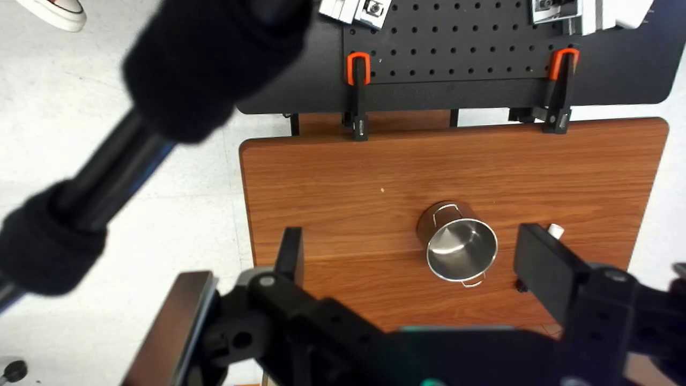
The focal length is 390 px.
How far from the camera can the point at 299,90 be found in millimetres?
508

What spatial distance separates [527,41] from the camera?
0.500 m

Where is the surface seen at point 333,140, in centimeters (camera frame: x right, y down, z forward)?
(-1.5, -7.3, 52.8)

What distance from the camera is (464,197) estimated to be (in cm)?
57.5

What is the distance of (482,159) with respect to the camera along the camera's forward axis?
55.2 cm

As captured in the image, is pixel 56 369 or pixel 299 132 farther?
pixel 56 369

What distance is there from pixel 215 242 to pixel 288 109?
3.499ft

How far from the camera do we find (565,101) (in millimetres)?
503

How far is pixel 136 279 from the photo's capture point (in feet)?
4.896

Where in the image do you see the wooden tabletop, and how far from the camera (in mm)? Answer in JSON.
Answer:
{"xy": [332, 188], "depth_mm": 551}

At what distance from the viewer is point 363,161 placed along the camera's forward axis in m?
0.539

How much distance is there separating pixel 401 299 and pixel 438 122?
11.32 inches

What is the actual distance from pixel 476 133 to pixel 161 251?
1.290 meters

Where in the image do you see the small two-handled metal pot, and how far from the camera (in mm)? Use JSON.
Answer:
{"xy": [462, 250], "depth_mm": 592}

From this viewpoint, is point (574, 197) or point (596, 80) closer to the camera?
point (596, 80)

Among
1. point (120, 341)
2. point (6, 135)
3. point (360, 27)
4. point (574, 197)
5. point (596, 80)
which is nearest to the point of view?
point (360, 27)

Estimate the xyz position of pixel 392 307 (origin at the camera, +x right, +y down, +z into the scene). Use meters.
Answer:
(0.077, 0.185, 0.643)

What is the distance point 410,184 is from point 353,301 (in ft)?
0.707

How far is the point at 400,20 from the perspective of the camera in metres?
0.478
